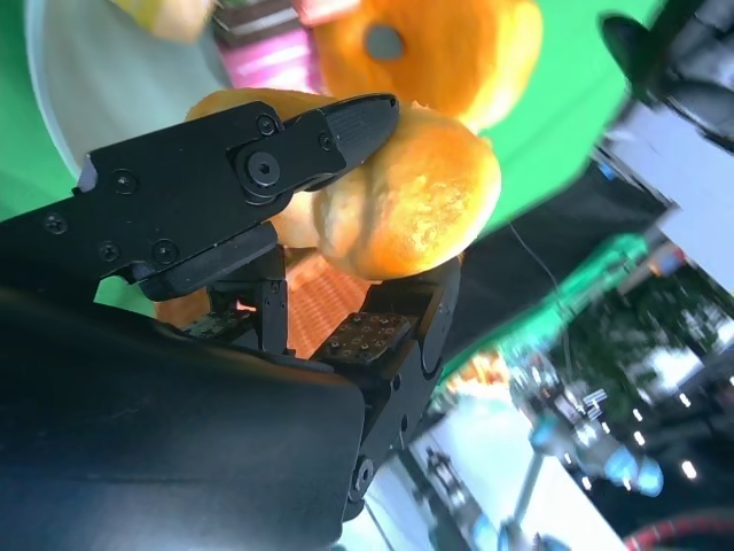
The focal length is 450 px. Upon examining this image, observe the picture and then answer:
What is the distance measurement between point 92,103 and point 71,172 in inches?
1.54

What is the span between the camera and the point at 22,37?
0.602ft

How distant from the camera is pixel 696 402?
15.319 feet

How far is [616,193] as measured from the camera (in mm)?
1042

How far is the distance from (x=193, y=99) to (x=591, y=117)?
0.52 m

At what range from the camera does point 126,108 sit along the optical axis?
0.23 metres

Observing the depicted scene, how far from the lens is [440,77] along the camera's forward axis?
0.19 metres

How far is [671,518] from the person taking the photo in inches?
188.38

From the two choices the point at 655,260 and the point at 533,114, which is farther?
the point at 655,260

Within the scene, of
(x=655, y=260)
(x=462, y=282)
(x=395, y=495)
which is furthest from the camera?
(x=655, y=260)

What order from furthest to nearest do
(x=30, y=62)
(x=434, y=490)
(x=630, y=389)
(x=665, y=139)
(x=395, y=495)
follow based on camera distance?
(x=630, y=389) > (x=665, y=139) > (x=395, y=495) > (x=434, y=490) > (x=30, y=62)

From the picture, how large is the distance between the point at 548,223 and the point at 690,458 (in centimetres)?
526.4

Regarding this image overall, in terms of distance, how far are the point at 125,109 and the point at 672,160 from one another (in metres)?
2.42

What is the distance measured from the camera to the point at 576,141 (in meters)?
0.61

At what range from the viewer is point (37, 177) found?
0.23m

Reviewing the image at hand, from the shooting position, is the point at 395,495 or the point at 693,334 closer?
the point at 395,495

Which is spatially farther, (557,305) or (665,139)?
(665,139)

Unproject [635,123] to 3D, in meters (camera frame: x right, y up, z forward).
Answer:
(1.255, 0.725, 2.110)

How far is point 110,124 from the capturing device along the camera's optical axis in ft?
0.75

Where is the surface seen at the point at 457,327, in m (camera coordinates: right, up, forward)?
(0.173, -0.111, 0.929)

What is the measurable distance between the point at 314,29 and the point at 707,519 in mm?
6339

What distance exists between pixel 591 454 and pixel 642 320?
137.31 inches

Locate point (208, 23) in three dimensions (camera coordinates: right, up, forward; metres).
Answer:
(-0.083, 0.125, 0.220)
